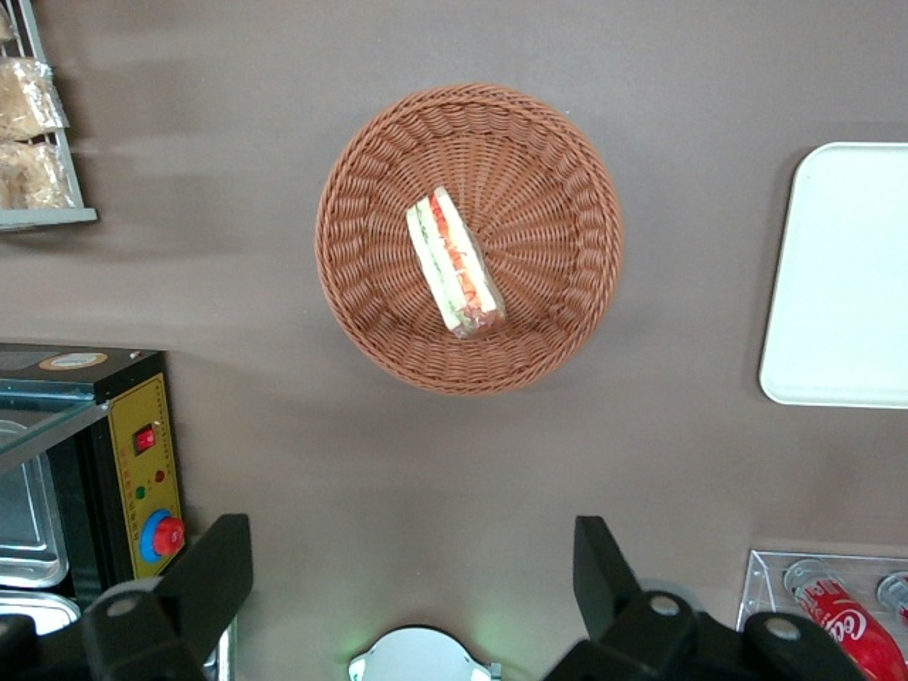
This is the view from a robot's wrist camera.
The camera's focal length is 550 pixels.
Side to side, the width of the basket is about 29.2 centimetres.
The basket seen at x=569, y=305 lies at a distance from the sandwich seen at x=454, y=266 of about 14.1 centimetres.
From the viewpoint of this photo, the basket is 55.9 centimetres away.
